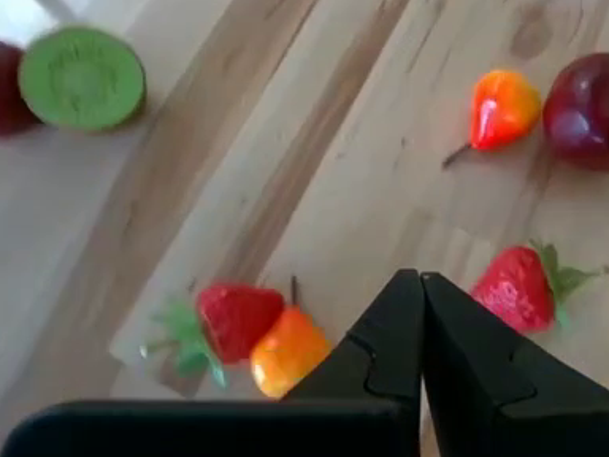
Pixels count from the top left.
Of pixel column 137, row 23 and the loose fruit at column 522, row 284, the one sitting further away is pixel column 137, row 23.
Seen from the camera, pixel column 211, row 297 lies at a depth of 202 millimetres.
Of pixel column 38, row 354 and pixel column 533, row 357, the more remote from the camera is pixel column 38, row 354.
